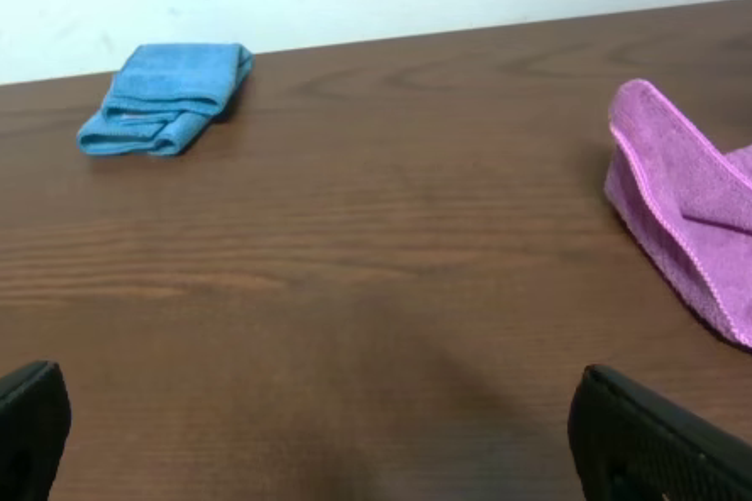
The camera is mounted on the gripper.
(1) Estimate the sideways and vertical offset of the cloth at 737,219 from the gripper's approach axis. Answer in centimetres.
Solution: 24 centimeters right and 8 centimeters down
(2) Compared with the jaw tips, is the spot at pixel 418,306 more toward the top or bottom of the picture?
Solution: top
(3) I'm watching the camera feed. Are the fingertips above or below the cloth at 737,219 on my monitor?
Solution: below
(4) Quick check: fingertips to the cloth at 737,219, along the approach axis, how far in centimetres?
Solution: 20 centimeters
